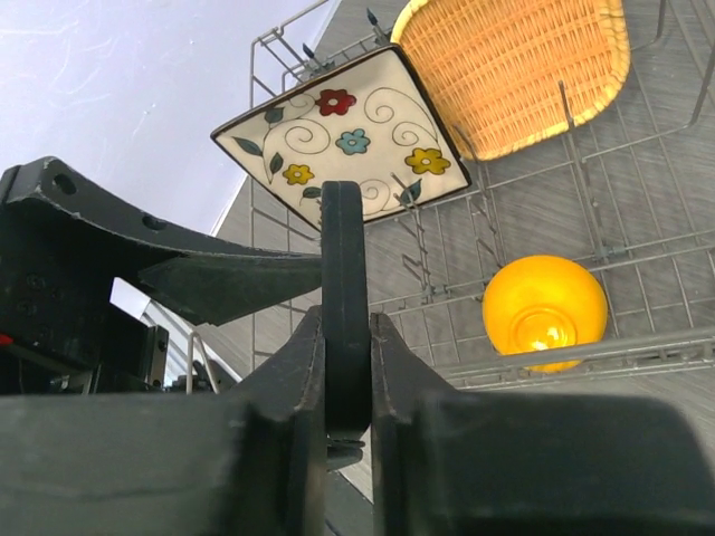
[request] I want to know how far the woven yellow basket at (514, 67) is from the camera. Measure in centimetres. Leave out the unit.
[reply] 42.9
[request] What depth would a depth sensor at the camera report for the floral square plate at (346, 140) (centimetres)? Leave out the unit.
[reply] 45.0
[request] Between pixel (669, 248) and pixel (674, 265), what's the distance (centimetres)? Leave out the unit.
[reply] 1.8
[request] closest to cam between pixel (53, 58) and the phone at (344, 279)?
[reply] phone at (344, 279)
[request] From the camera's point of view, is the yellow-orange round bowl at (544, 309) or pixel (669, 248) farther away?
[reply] pixel (669, 248)
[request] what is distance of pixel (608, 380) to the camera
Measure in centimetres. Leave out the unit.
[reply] 43.0
